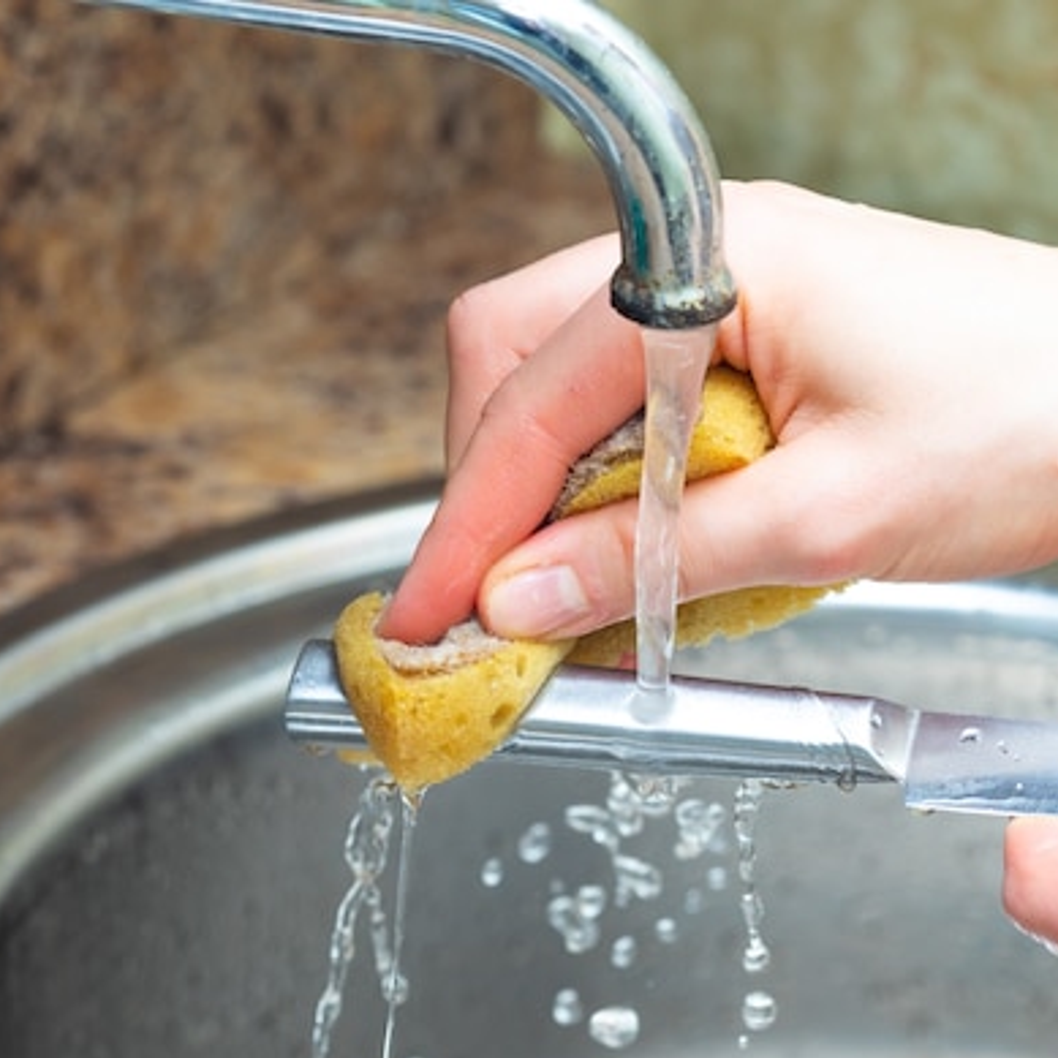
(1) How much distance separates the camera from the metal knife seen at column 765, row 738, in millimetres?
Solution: roughly 712 millimetres
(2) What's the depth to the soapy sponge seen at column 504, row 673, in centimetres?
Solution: roughly 71.1 centimetres
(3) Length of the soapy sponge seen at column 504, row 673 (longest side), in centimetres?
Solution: roughly 10.1 centimetres
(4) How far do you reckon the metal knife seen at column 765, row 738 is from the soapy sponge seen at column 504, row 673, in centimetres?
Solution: roughly 5.4 centimetres
